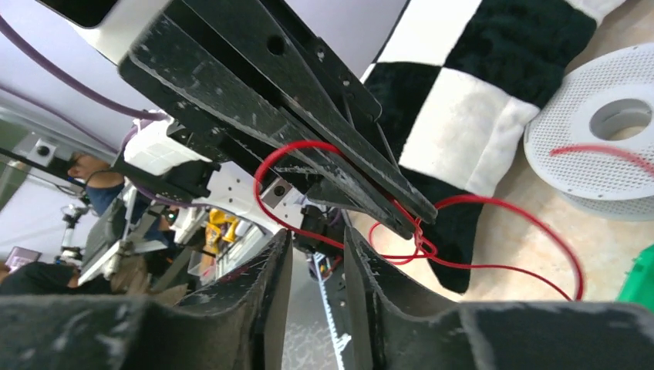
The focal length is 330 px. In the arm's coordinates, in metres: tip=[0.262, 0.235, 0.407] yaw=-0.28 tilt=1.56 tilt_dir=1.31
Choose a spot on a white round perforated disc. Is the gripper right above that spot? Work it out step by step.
White round perforated disc: at (595, 112)
Going straight down, the gripper lands at: (577, 363)
Error right in the picture ≈ 0.143 m
Error up in the picture ≈ 0.243 m
Picture right, in the arm's axes = (cos(yaw), sin(yaw)) = (cos(-0.28), sin(-0.28)) = (0.961, -0.276)
Picture up, in the arm's axes = (-sin(yaw), cos(yaw)) = (0.276, 0.961)
Move = error right × picture right + error up × picture up = 0.143 × (0.961, -0.276) + 0.243 × (0.276, 0.961) = (0.204, 0.194) m
Target = tip + move = (0.262, 0.235) + (0.204, 0.194) = (0.466, 0.429) m
Distance to move = √(0.204² + 0.194²) = 0.282 m
Lined up (within 0.02 m)? 0.282 ≥ 0.02, so no
